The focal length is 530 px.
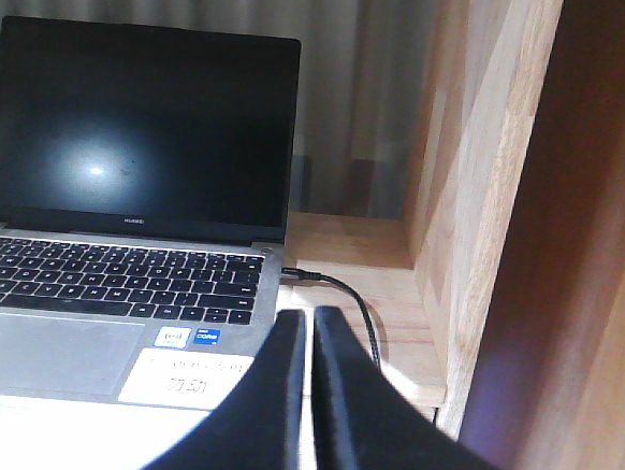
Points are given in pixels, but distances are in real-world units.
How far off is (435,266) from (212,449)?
0.394 m

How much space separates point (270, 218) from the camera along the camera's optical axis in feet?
1.757

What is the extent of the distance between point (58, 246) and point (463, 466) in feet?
1.619

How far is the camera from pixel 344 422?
7.4 centimetres

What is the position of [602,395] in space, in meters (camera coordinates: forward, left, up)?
(0.430, -0.231, -0.127)

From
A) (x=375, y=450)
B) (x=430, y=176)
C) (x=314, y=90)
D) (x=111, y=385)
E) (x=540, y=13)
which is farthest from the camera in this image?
(x=314, y=90)

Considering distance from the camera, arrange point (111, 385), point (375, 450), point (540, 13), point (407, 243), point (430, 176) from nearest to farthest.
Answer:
1. point (375, 450)
2. point (540, 13)
3. point (111, 385)
4. point (430, 176)
5. point (407, 243)

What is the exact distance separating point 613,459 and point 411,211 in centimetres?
28.0

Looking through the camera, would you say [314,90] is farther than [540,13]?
Yes

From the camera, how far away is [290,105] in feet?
1.775

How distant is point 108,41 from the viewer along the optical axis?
547 mm

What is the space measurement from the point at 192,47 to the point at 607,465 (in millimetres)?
528

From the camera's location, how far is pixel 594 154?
436mm

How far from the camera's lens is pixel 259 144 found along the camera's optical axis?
0.539 m

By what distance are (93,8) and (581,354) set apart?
649 mm

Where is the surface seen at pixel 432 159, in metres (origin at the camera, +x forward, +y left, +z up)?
(0.484, -0.110, 0.069)

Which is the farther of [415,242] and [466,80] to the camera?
[415,242]

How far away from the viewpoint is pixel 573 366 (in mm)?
465

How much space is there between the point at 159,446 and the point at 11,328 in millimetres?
137

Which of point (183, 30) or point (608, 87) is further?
point (183, 30)

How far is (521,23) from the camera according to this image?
0.294 meters

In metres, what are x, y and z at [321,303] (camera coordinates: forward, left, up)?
(0.457, -0.008, -0.059)

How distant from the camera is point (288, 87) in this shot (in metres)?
0.541
